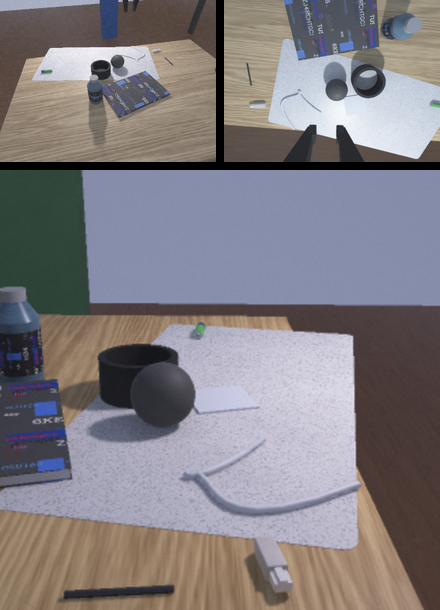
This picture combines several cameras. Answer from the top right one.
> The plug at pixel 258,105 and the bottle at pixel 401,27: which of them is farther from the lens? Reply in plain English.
As for the plug at pixel 258,105 and the bottle at pixel 401,27, the farther away is the plug.
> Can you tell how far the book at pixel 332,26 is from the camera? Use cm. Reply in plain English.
The camera is separated from the book at pixel 332,26 by 36.0 cm.
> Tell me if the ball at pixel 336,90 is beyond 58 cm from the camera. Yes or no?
no
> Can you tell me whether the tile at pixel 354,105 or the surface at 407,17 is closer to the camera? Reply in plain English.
Checking the tile at pixel 354,105 against the surface at 407,17, the one with less depth is the surface at 407,17.
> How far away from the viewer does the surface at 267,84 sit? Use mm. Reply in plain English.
The distance from the camera to the surface at 267,84 is 423 mm.
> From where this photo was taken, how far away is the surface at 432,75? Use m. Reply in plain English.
The distance from the camera to the surface at 432,75 is 0.416 m.
